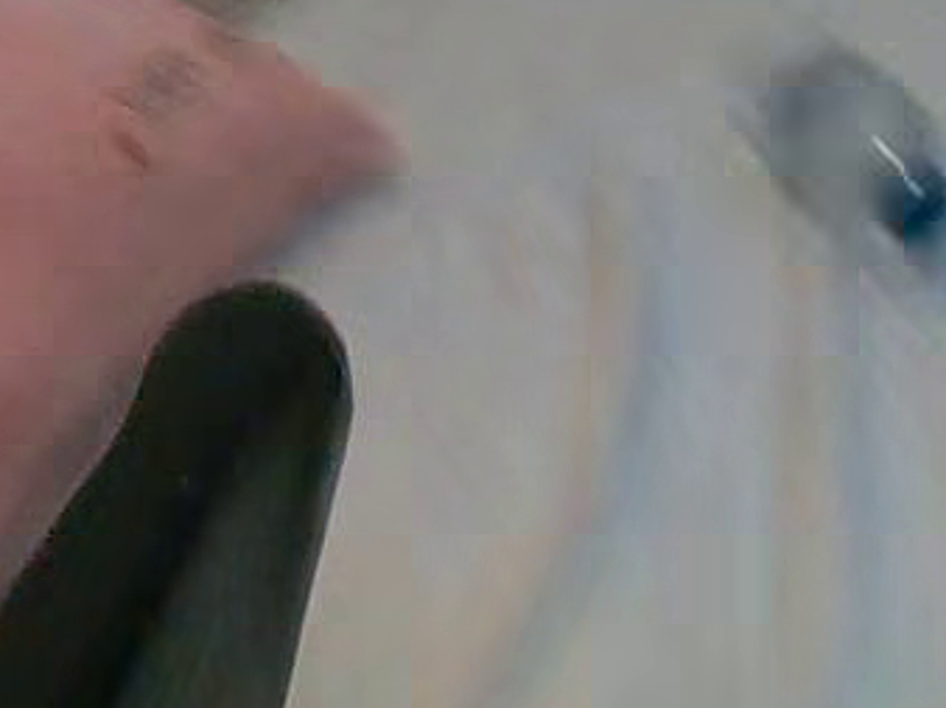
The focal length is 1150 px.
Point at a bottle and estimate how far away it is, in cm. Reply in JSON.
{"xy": [843, 135], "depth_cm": 46.4}
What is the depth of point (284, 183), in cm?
48.6
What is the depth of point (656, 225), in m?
0.507
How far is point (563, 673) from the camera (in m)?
0.324
